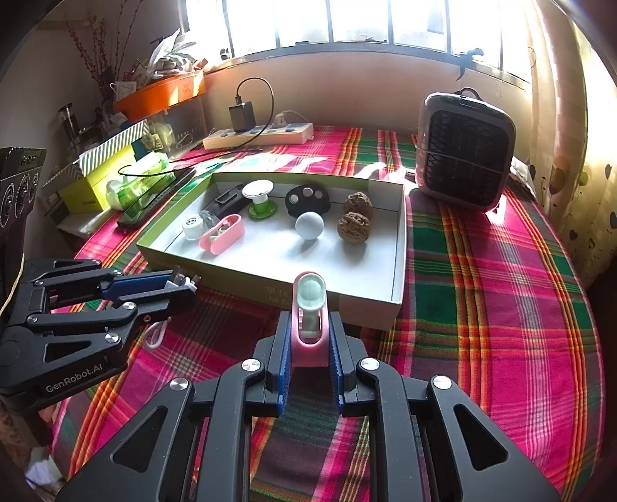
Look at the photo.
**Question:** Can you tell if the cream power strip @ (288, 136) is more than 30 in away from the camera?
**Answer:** no

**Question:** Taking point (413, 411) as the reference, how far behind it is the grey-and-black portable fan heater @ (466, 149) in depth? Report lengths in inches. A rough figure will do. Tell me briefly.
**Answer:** That's about 5 in.

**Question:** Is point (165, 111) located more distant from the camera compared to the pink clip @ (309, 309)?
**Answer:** yes

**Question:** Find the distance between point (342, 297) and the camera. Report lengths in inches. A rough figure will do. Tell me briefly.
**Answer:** About 5 in.

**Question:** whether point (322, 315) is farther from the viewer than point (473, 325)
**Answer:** no

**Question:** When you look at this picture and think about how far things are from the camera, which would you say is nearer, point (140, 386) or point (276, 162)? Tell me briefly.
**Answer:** Point (140, 386) is closer.

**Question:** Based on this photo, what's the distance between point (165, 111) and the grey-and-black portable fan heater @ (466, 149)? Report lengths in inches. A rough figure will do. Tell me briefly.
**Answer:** Straight line: 25 in.

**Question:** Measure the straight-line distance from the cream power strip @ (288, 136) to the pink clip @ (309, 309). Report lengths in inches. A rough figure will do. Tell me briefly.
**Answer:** Somewhere around 16 in.

